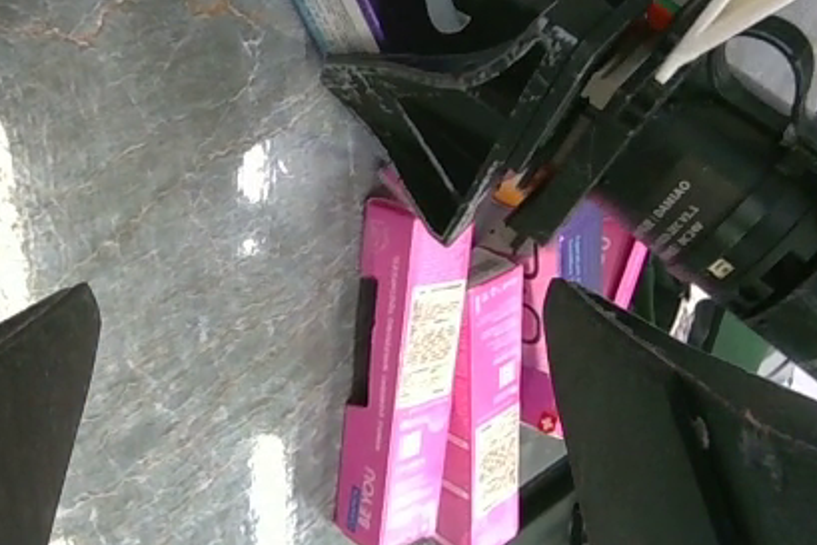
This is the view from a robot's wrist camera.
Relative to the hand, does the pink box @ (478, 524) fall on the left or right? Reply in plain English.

From what I can see, right.

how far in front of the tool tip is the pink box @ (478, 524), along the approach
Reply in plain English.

4 cm more.

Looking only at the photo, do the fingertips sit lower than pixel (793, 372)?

No.

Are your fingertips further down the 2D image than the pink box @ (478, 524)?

No.

